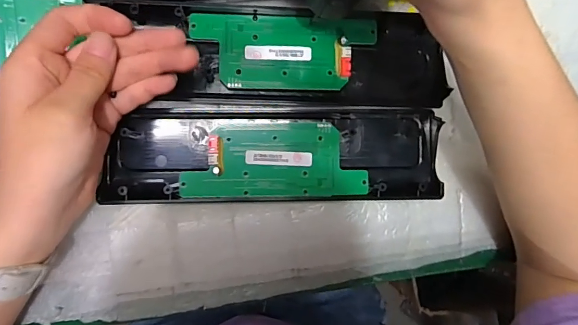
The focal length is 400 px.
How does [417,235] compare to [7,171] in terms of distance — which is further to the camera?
[417,235]

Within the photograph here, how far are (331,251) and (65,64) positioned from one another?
0.223 meters

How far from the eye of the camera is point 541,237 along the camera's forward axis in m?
0.257

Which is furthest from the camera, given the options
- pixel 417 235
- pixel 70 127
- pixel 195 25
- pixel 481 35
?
pixel 417 235

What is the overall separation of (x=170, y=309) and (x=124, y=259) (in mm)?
51

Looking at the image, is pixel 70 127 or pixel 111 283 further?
pixel 111 283

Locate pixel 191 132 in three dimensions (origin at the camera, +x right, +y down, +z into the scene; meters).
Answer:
(-0.073, -0.023, 0.295)

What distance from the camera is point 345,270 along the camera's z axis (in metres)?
0.314

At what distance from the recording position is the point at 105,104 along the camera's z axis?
0.243 metres

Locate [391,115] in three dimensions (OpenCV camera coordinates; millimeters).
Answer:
(80, -36, 310)

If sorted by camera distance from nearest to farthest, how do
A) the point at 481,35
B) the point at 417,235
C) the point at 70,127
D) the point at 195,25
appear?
the point at 481,35 < the point at 70,127 < the point at 195,25 < the point at 417,235

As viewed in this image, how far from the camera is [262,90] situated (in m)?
0.297

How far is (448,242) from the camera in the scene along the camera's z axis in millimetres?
324

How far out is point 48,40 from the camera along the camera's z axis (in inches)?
8.38

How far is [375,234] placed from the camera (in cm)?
31.3

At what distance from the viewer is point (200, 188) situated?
0.940 ft

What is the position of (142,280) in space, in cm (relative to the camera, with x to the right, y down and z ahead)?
(-10.9, 8.8, 29.3)

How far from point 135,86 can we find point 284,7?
0.125 meters

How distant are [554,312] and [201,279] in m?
0.236

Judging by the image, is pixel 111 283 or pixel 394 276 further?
pixel 394 276

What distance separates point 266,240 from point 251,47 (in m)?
0.145

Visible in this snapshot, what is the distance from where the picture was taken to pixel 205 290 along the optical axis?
0.301 meters

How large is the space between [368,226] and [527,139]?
0.437 ft
